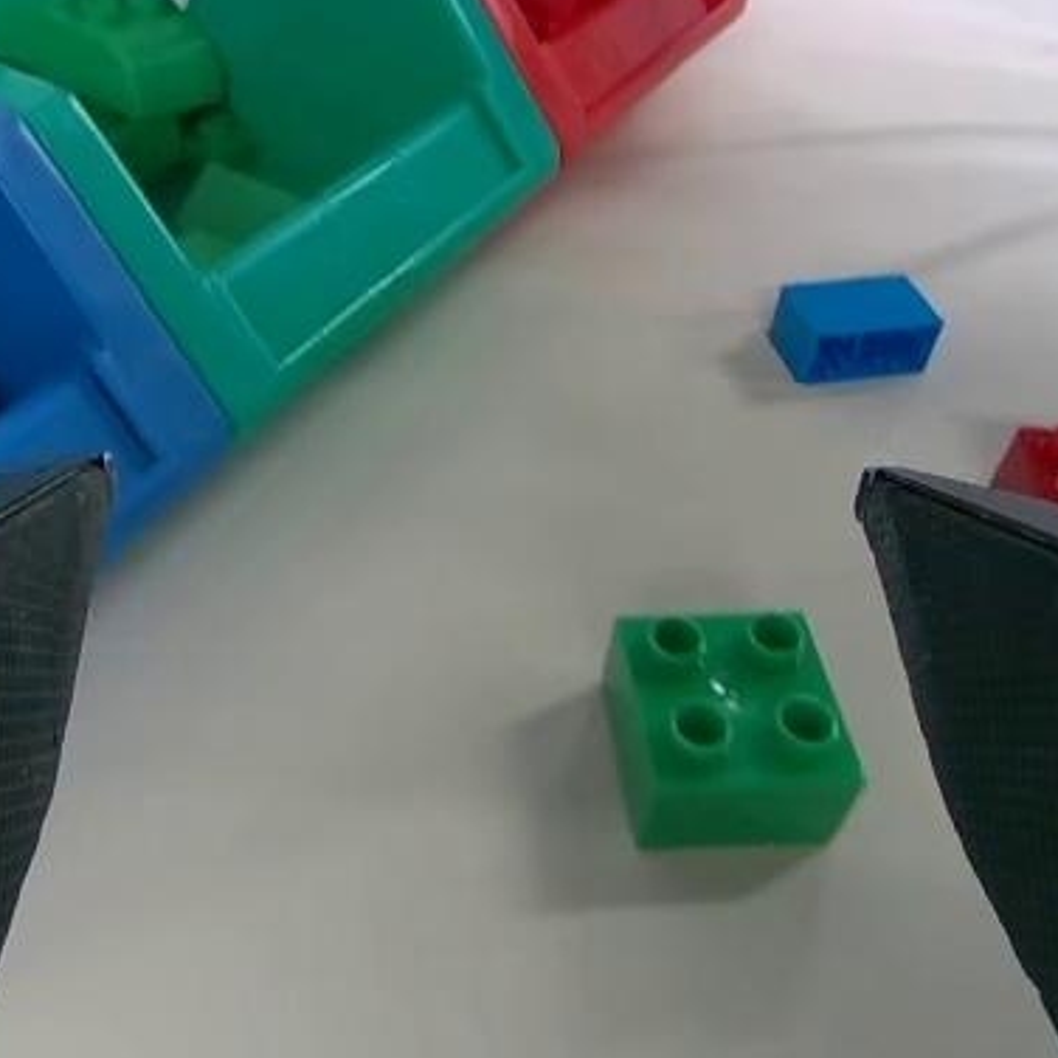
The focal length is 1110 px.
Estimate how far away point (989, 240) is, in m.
0.295
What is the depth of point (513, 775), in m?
0.183
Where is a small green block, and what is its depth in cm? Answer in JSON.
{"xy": [735, 752], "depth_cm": 16.6}
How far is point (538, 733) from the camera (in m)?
0.189
